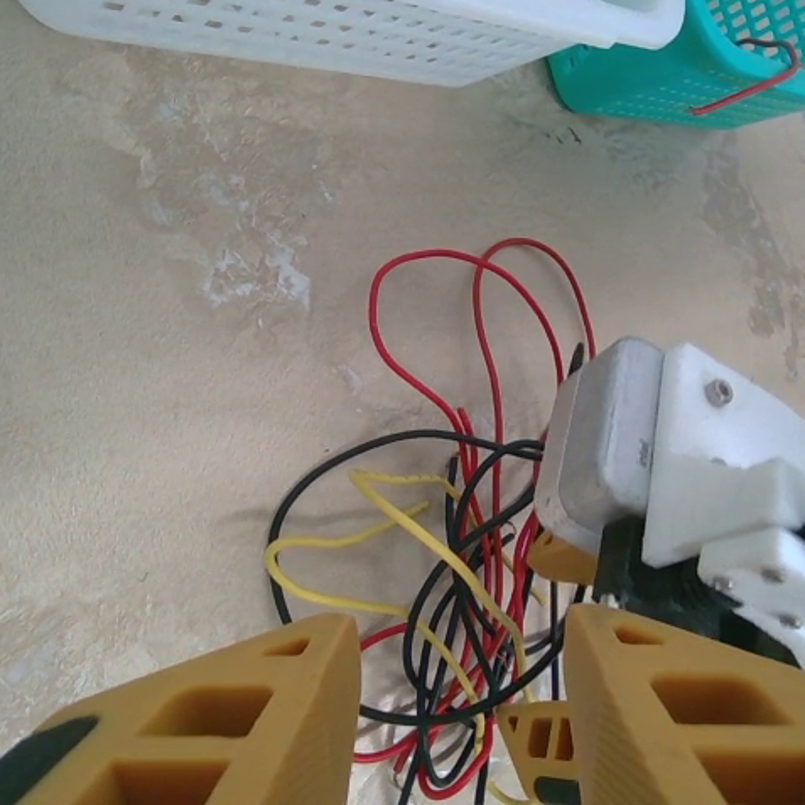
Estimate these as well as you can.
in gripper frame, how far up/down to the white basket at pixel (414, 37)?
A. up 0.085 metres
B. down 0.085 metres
A
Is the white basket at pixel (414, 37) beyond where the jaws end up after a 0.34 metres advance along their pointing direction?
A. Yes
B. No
B
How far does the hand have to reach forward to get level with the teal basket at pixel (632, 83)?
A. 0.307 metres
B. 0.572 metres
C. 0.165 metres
A
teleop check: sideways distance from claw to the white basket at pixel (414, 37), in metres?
left 0.016 metres
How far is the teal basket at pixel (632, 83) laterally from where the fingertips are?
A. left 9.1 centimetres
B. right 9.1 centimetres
B
